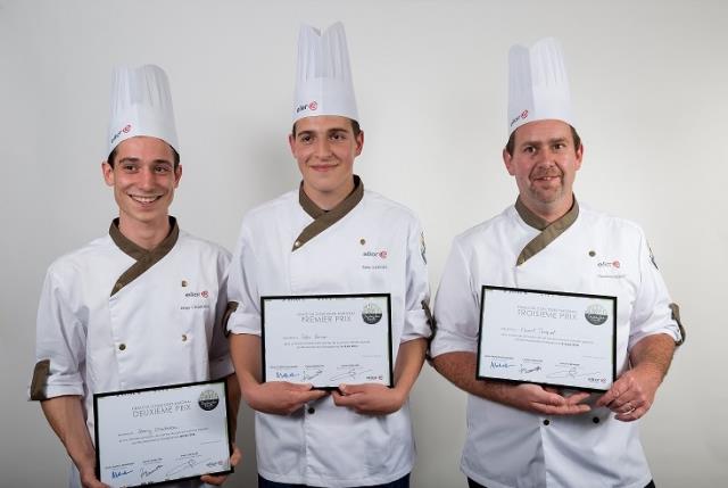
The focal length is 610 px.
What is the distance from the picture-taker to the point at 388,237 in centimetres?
184

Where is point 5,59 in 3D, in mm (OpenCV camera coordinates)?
(-1478, -759, 2516)

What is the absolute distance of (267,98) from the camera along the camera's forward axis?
2.60 metres

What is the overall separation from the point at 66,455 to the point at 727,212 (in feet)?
10.1

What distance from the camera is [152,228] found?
1.85 m

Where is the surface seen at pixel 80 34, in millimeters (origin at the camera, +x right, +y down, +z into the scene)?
(-1177, -868, 2533)

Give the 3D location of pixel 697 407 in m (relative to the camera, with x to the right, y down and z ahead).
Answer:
(1.49, 0.73, 2.73)

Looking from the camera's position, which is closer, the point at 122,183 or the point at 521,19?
the point at 122,183

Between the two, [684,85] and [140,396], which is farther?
[684,85]

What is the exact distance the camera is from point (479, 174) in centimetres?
267

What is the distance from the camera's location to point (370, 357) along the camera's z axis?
5.58 ft

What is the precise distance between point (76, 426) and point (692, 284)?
8.18ft

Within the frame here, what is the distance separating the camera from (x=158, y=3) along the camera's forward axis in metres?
2.55

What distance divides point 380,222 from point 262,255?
1.22 ft

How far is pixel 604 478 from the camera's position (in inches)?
68.1

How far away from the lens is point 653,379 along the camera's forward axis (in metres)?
1.67

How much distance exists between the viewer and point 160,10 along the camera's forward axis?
8.39 ft

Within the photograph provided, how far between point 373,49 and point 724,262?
70.9 inches

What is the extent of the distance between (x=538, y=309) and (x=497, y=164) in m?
1.14

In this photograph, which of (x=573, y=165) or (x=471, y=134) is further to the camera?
(x=471, y=134)

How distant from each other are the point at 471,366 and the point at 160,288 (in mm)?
948
